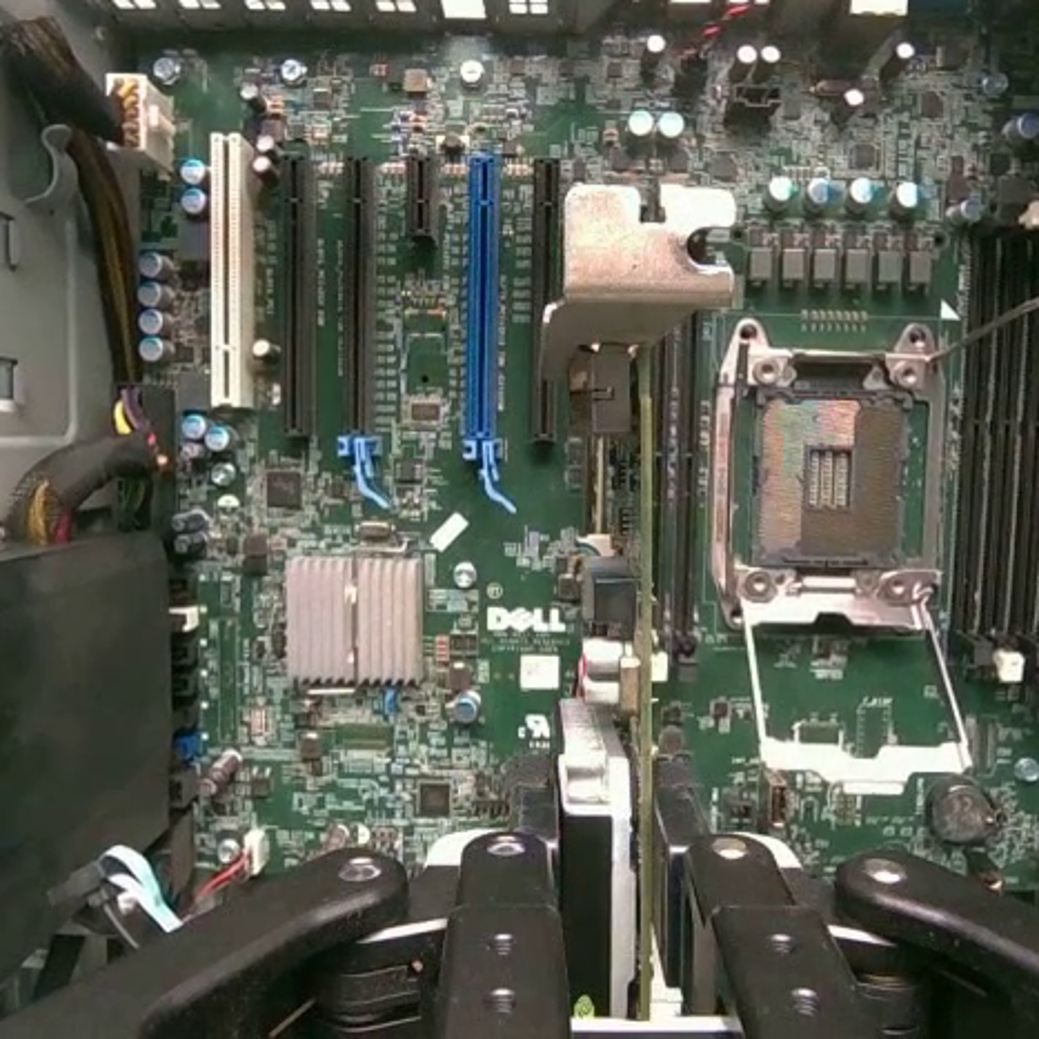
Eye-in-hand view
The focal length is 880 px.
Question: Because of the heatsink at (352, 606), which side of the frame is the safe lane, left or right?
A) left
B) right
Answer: B)

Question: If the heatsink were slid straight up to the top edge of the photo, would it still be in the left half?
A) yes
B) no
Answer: A)

